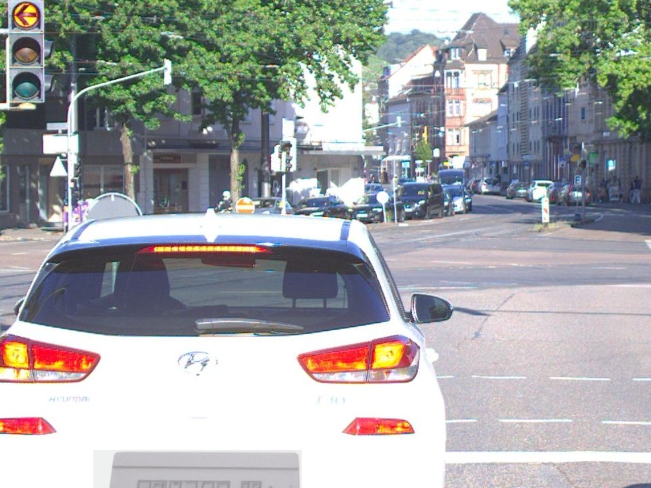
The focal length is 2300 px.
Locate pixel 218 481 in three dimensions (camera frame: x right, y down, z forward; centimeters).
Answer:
(-38, 83, 809)

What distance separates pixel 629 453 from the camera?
14013 mm

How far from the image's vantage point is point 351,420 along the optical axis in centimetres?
810

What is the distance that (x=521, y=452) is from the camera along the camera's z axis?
14011 millimetres

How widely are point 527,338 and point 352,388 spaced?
1753 cm

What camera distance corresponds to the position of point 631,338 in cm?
2579

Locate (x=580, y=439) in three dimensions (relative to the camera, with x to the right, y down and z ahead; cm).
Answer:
(165, 126, 1492)

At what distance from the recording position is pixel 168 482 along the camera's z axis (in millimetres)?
8096

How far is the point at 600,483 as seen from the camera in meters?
12.5

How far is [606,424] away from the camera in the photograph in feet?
52.3

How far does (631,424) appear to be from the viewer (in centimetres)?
1598

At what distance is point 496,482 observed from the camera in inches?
496

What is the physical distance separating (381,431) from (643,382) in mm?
12142

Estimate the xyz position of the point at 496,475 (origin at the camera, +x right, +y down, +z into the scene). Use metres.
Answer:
(0.96, 1.29, 12.87)
